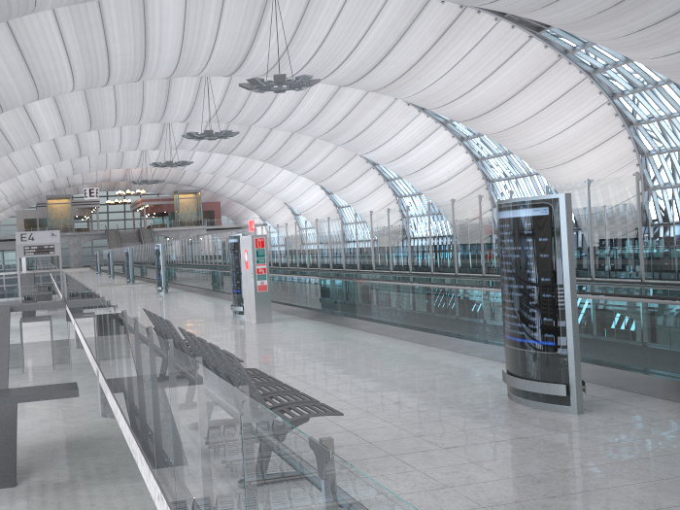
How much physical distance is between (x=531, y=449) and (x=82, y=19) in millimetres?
39147

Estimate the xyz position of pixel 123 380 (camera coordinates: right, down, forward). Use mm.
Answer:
(-2050, 1189, 8082)

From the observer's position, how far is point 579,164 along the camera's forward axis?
55142mm

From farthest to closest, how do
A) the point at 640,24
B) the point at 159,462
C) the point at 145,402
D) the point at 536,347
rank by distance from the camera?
1. the point at 640,24
2. the point at 536,347
3. the point at 145,402
4. the point at 159,462

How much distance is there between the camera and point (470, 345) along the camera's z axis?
11.3 metres

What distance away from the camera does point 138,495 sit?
23110 mm

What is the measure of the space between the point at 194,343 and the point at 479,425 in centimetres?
246

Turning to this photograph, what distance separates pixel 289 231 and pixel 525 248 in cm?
1743

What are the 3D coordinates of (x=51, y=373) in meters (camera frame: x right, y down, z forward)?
(-16.47, 6.76, 48.32)

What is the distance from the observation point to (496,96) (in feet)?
170

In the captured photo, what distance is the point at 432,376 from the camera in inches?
387

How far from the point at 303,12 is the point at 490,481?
1634 inches

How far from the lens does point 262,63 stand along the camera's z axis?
49.2 m

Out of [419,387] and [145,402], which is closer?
[145,402]

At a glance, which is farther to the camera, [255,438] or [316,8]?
[316,8]

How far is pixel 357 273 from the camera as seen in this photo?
62.3ft

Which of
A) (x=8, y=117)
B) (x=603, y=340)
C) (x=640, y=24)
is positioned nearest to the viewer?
(x=603, y=340)

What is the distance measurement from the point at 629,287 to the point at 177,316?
1273cm

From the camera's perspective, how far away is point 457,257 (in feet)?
49.6

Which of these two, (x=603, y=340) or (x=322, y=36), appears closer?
(x=603, y=340)

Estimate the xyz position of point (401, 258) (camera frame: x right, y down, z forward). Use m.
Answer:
(1.23, 0.08, 17.39)

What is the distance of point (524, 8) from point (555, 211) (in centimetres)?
3225

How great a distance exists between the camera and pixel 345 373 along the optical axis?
10.4 meters
